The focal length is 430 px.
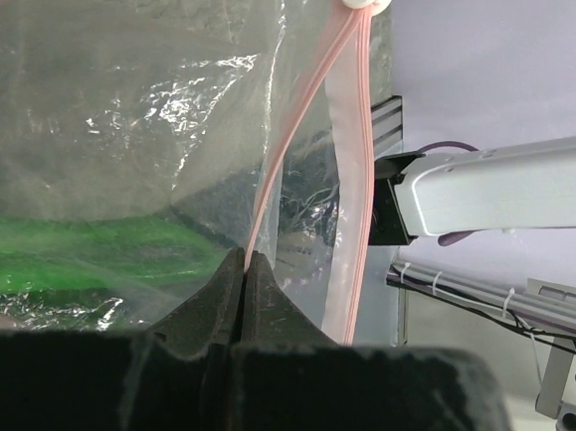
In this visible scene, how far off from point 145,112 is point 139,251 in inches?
4.26

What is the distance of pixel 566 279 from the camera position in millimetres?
639

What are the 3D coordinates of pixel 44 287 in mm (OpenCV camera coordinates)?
(-163, 48, 279)

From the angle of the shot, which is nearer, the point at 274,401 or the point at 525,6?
the point at 274,401

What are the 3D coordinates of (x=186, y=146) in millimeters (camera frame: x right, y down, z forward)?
(-85, -58, 354)

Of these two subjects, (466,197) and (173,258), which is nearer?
(466,197)

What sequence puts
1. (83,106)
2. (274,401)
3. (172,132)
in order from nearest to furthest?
1. (274,401)
2. (83,106)
3. (172,132)

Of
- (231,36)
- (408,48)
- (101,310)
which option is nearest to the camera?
(101,310)

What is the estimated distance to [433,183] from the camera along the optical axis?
0.33m

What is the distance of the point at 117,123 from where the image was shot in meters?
0.30

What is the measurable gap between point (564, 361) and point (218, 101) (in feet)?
2.09

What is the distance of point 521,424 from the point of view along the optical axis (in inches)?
28.71

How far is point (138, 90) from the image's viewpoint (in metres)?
0.31

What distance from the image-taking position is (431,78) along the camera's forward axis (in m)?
0.61

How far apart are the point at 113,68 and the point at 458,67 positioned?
1.527 ft

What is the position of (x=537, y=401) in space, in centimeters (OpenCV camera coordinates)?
(39.8, 29.8, 70.2)

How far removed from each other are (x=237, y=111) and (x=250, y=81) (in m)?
0.03

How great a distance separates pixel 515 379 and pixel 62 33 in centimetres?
79.3

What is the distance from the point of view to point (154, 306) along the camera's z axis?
0.34 meters

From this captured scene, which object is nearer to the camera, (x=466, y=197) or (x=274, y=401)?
(x=274, y=401)

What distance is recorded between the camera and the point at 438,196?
0.34 meters

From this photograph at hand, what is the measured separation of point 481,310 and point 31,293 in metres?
0.62

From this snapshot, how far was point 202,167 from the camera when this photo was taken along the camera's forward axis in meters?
0.37
